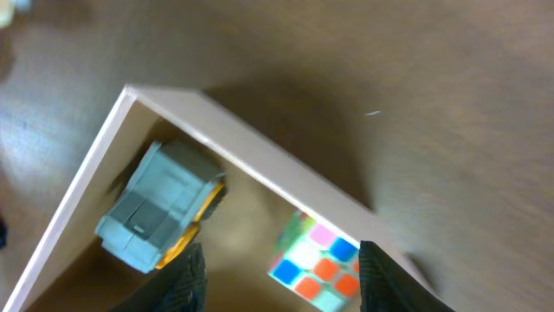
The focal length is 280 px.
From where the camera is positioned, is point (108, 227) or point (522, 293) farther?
point (522, 293)

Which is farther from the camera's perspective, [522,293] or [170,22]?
[522,293]

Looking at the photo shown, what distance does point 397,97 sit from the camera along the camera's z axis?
224 mm

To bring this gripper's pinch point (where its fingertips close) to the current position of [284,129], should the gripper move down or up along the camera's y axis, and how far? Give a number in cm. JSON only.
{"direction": "up", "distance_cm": 5.6}

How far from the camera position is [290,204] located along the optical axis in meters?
0.24

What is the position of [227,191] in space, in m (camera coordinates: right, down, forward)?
(-0.041, 0.031, 0.244)

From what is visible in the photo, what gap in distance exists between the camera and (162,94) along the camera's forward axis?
0.508 ft

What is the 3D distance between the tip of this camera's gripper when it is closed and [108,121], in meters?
0.10

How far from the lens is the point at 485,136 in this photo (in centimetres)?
22.7

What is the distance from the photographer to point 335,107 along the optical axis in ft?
0.75

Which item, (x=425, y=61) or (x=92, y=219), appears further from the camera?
(x=425, y=61)

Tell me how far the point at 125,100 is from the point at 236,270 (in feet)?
0.62

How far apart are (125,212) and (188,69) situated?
12.0 centimetres

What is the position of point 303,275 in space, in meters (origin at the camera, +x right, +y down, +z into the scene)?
(0.020, 0.082, 0.192)

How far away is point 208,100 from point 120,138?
0.10 m

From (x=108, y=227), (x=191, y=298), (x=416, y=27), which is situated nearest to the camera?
(x=191, y=298)

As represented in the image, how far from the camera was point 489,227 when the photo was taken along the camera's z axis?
9.49 inches

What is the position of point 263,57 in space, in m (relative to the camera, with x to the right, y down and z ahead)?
(-0.009, -0.077, 0.223)

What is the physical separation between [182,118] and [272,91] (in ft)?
0.34

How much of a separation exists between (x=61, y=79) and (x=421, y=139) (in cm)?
30.5

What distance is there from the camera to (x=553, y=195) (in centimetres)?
23.3

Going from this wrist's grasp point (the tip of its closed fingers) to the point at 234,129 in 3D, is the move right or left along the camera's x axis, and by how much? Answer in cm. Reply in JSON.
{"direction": "left", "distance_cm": 2.8}

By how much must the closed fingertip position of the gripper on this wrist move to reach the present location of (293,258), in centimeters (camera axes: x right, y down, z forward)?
(1.3, 3.5, 9.5)

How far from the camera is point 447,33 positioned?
21.3 centimetres

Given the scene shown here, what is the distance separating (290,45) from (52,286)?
0.825ft

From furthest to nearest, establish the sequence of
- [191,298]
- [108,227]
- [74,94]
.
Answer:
[74,94], [108,227], [191,298]

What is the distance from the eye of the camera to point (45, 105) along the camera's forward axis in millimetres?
239
